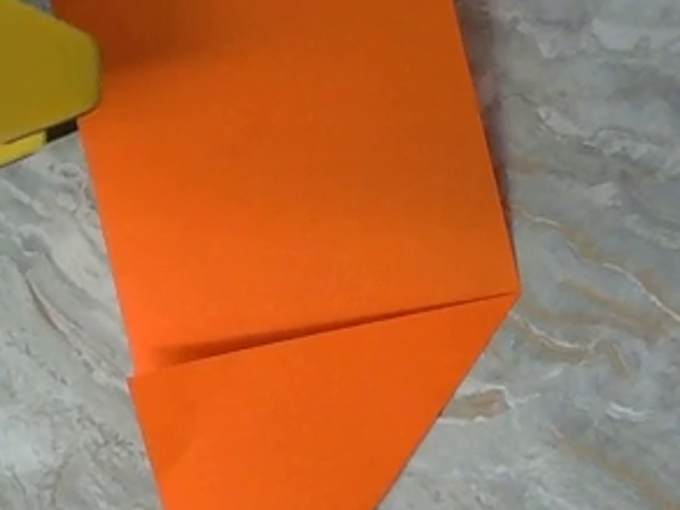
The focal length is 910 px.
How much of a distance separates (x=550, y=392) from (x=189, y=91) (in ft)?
0.352

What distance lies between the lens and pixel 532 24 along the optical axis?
0.211 meters

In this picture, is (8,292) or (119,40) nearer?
(119,40)

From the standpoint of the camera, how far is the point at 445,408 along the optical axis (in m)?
0.212

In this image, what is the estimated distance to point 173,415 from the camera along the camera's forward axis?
226 millimetres

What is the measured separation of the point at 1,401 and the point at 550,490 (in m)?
0.175

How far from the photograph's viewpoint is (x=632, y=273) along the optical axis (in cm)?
19.5

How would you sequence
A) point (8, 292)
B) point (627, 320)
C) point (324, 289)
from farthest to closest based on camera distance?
1. point (8, 292)
2. point (324, 289)
3. point (627, 320)

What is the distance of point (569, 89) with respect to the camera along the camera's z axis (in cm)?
20.5

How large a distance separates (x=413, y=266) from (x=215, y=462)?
69 mm

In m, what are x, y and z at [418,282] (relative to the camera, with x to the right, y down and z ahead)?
(0.017, 0.006, 0.211)

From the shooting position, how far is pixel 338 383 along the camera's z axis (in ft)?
0.710

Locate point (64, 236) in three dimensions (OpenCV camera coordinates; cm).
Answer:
(-8.7, -0.6, 27.7)

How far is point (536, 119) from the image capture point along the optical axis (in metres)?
0.208

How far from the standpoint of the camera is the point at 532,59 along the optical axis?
0.688 ft

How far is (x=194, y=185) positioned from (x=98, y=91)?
0.041 metres

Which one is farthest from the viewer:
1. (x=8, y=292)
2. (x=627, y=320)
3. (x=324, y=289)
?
(x=8, y=292)

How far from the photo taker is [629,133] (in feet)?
0.650

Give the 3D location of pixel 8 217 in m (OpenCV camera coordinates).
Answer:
(-0.110, -0.012, 0.291)

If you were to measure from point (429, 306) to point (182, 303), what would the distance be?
0.060 metres

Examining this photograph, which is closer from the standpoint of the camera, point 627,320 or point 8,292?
point 627,320

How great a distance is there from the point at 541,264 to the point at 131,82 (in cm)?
10.6

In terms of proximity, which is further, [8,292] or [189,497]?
[8,292]
